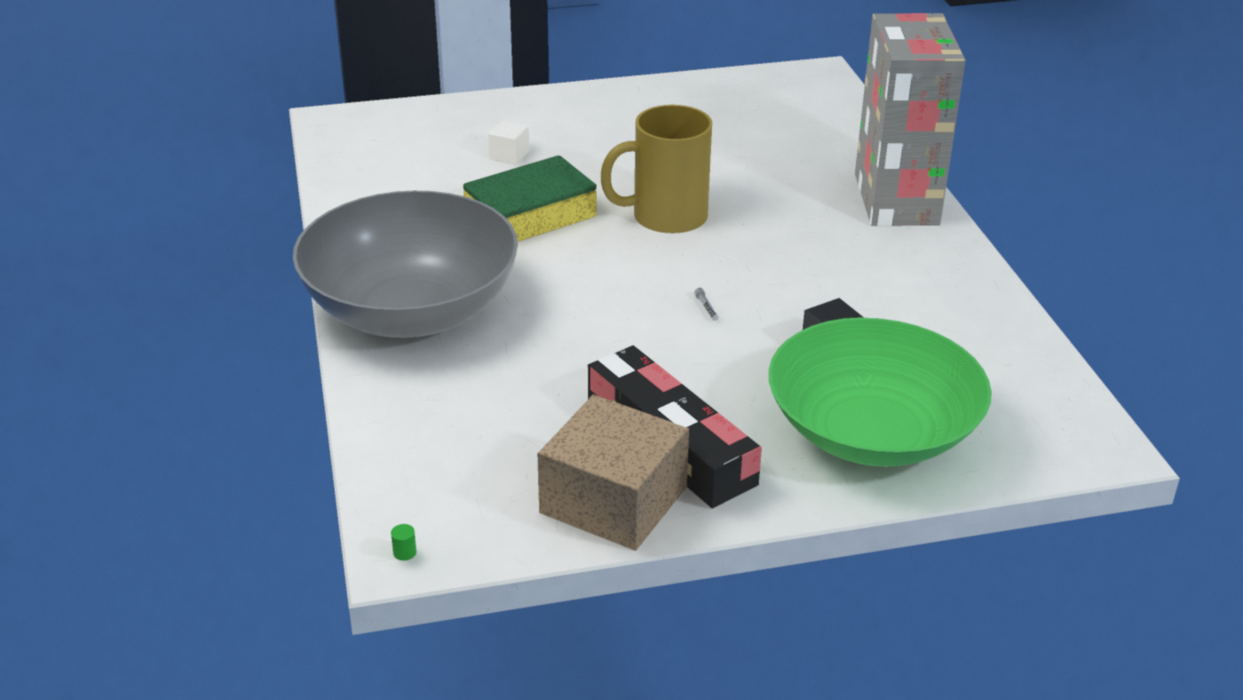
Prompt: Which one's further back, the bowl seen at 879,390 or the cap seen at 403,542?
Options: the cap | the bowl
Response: the bowl

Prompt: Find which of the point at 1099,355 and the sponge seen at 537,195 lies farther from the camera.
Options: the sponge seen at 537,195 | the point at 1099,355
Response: the point at 1099,355

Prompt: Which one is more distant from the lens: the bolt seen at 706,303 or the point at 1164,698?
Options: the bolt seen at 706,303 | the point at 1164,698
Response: the point at 1164,698

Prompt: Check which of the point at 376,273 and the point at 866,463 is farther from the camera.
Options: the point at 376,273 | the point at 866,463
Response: the point at 376,273

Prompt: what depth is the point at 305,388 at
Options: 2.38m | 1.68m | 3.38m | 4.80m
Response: 2.38m

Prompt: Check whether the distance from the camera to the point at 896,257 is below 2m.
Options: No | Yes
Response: Yes

